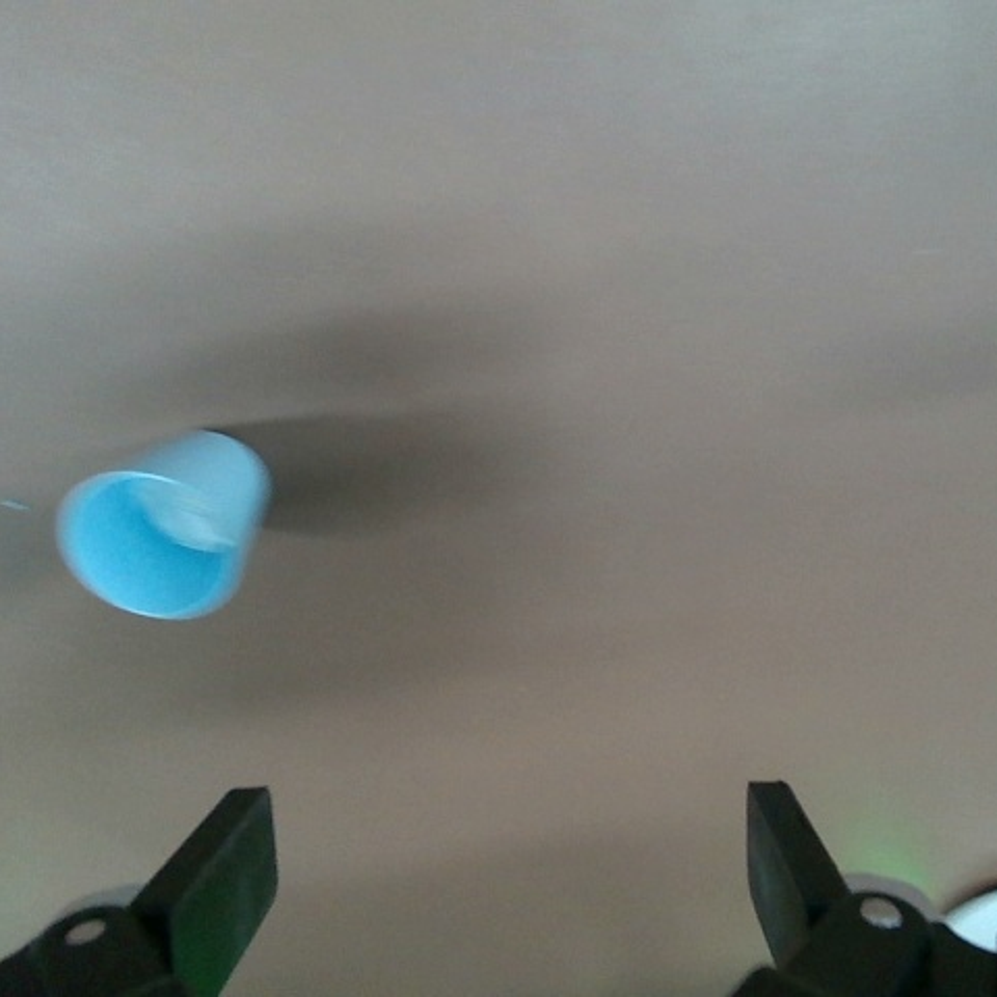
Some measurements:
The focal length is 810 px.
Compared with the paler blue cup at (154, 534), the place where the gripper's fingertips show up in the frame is lower.
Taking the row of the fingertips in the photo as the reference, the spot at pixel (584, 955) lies below it.
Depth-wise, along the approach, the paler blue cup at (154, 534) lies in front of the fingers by 241 mm.
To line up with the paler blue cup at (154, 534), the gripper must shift left.
